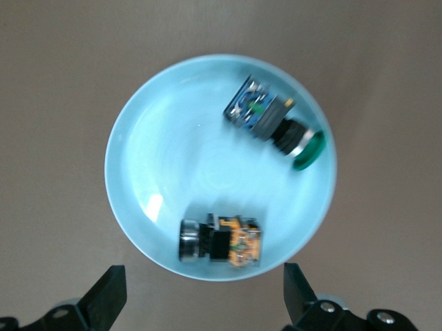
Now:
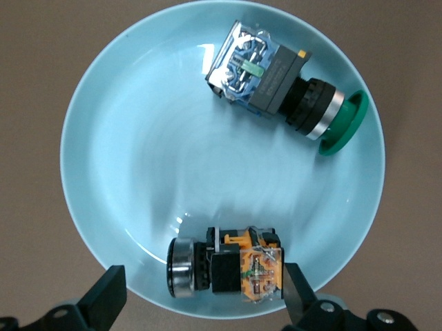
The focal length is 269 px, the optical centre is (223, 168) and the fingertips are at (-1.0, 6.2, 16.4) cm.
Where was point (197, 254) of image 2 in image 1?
[201, 231]
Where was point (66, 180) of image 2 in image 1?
[107, 168]
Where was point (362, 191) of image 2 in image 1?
[318, 196]
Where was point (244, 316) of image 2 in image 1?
[226, 279]
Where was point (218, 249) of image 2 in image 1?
[218, 228]
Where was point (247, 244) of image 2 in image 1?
[236, 226]
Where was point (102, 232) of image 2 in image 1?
[126, 209]
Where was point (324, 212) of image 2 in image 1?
[291, 209]
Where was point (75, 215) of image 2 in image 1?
[110, 196]
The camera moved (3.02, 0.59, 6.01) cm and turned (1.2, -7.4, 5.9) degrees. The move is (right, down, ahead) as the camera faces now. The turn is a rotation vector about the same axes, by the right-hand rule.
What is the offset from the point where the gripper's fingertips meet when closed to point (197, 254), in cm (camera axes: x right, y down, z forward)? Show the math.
Same point in image 1: (201, 231)
Lens distortion: small
With the camera's turn undone = (201, 231) rotated by (-1.2, 7.4, -5.9) degrees = (243, 237)
Disparity in x = 243 - 197 = 46 px
Pixels from centre = 243 - 223 = 20 px
Depth = (focal length * move right - pixels from centre * move ahead) / disparity = (269 * 3.02 - 20 * 6.01) / 46 = (812.38 - 120.2) / 46 = 692.18 / 46 = 15.0 cm
Right of the camera = (x - centre x) * depth / focal length = (197 - 223) * 15.0 / 269 = -1.4 cm
Down from the camera = (y - centre y) * depth / focal length = (254 - 168) * 15.0 / 269 = 4.8 cm
Offset = (right, down, depth) - fingertips = (-1.4, 4.8, 15.0) - (-1.0, 6.2, 16.4) = (-0.4, -1.4, -1.4) cm
Would the fingertips close on that exact spot? maybe
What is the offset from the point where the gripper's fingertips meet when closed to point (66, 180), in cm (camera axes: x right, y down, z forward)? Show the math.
Same point in image 1: (107, 168)
Lens distortion: small
With the camera's turn undone = (107, 168) rotated by (-1.2, 7.4, -5.9) degrees = (147, 183)
Disparity in x = 147 - 66 = 81 px
Pixels from centre = 147 - 223 = -76 px
Depth = (focal length * move right - pixels from centre * move ahead) / disparity = (269 * 3.02 - (-76) * 6.01) / 81 = (812.38 - (-456.76)) / 81 = 1269.14 / 81 = 15.7 cm
Right of the camera = (x - centre x) * depth / focal length = (66 - 223) * 15.7 / 269 = -9.2 cm
Down from the camera = (y - centre y) * depth / focal length = (180 - 168) * 15.7 / 269 = 0.7 cm
Offset = (right, down, depth) - fingertips = (-9.2, 0.7, 15.7) - (-1.0, 6.2, 16.4) = (-8.2, -5.5, -0.7) cm
Would the fingertips close on that exact spot? no
